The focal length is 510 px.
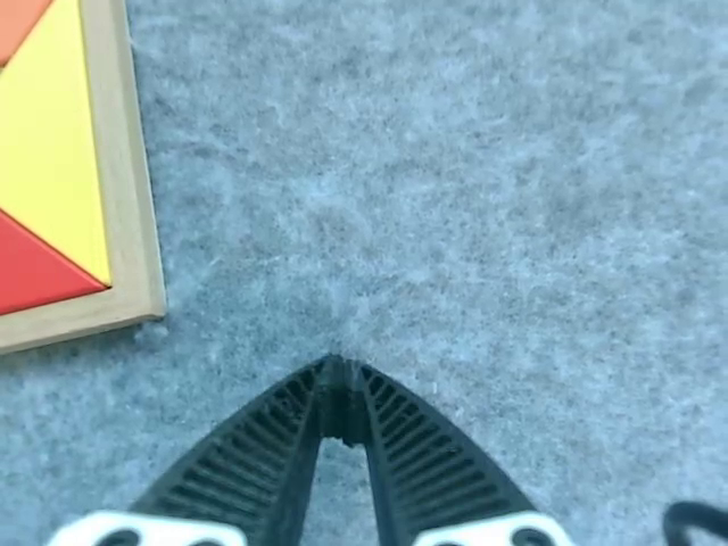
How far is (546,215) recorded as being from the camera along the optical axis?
0.14m

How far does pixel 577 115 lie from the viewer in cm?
14.0

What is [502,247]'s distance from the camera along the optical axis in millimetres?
137

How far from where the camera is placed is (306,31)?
154 millimetres

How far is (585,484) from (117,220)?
0.464 feet

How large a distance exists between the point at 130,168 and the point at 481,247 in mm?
101

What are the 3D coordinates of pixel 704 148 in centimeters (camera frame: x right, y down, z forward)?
(8.6, -3.3, 13.5)

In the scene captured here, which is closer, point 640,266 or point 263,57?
point 640,266

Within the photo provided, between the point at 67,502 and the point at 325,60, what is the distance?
0.471 feet

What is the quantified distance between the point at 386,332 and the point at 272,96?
7.7 cm

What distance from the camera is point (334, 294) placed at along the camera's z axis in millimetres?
140

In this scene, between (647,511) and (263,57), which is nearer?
(647,511)

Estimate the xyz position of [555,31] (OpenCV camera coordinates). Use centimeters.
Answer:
(5.0, -6.8, 14.4)

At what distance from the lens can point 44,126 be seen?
5.84 inches

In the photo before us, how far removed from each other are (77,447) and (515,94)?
0.511ft

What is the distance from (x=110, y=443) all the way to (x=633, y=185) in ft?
0.52

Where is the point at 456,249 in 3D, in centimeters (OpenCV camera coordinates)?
(2.1, -0.6, 13.8)

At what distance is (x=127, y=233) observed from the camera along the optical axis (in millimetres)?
143

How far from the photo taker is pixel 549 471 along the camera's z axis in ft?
0.42

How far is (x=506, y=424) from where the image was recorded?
0.13 meters
